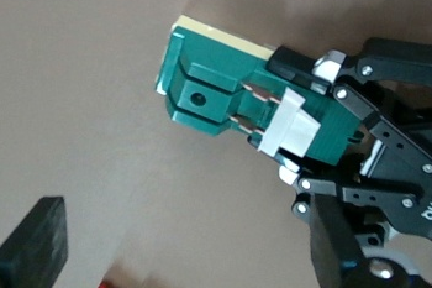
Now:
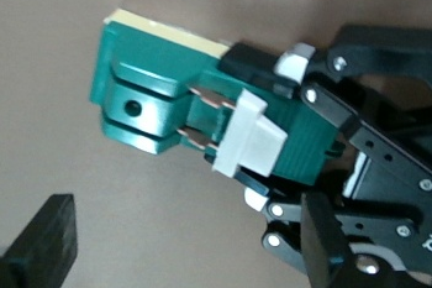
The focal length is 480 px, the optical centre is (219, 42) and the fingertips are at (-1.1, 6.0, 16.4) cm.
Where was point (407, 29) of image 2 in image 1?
[421, 44]
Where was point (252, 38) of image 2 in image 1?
[292, 43]
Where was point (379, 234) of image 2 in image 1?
[388, 205]
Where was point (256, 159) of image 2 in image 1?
[294, 143]
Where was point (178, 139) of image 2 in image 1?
[229, 124]
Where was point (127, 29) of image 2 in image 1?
[192, 33]
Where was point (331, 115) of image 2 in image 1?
[357, 110]
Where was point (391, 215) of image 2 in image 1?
[398, 190]
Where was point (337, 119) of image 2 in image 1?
[361, 113]
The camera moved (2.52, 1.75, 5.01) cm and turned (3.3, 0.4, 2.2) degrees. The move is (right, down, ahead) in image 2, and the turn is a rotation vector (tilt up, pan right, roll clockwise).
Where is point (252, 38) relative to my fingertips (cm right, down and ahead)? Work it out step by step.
In image 1: (292, 43)
Lens distortion: small
With the camera's turn undone = (292, 43) rotated by (-3.3, -0.4, -2.2) degrees = (289, 68)
Parallax in x = 289 − 252 = 37 px
Pixels from centre = 289 − 219 = 70 px
Depth = (focal length × move right − pixels from centre × move ahead) / parallax = (480 × 2.52 − 70 × 5.01) / 37 = (1209.6 − 350.7) / 37 = 858.9 / 37 = 23.2 cm
Right of the camera = (x − centre x) × depth / focal length = (252 − 219) × 23.2 / 480 = 1.6 cm
Down from the camera = (y − centre y) × depth / focal length = (38 − 42) × 23.2 / 480 = -0.2 cm
Offset = (right, down, depth) − fingertips = (1.6, -0.2, 23.2) − (-1.1, 6.0, 16.4) = (2.7, -6.2, 6.8) cm
Between the fingers? no
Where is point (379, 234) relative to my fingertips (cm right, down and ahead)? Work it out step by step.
In image 1: (388, 205)
Lens distortion: small, but the parallax is too slight for a reliable depth
Estimated depth ≈ 20.4 cm
Right of the camera = (x − centre x) × depth / focal length = (379 − 219) × 20.4 / 480 = 6.8 cm
Down from the camera = (y − centre y) × depth / focal length = (234 − 42) × 20.4 / 480 = 8.2 cm
Offset = (right, down, depth) − fingertips = (6.8, 8.2, 20.4) − (-1.1, 6.0, 16.4) = (7.9, 2.2, 4.0) cm
Between the fingers? no
